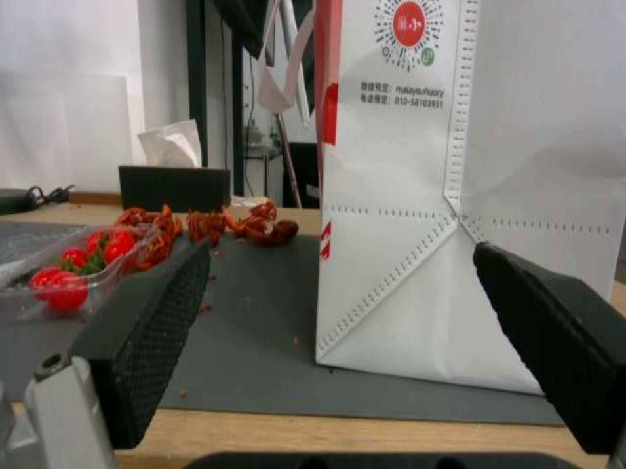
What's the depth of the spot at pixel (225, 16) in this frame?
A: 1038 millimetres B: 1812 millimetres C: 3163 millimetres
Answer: A: 1038 millimetres
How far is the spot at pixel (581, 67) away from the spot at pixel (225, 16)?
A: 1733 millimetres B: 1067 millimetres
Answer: B: 1067 millimetres
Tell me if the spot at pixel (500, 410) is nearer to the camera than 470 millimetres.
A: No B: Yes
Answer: B: Yes
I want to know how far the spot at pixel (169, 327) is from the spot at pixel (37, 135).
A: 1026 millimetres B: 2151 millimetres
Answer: A: 1026 millimetres
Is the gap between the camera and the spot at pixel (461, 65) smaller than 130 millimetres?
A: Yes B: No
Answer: B: No
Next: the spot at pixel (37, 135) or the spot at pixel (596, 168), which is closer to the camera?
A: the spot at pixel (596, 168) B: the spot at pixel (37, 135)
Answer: A: the spot at pixel (596, 168)
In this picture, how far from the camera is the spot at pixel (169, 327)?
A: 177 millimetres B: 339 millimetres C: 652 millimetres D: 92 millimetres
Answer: D: 92 millimetres
